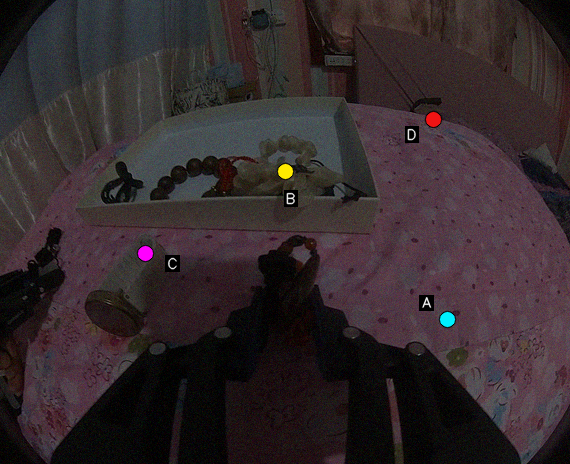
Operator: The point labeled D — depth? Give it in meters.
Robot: 0.308 m.
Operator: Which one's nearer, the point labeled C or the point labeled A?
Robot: The point labeled A.
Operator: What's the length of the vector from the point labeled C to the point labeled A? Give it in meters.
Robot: 0.211 m.
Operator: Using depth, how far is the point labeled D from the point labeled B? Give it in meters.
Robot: 0.380 m.
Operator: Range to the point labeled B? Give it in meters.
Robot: 0.135 m.
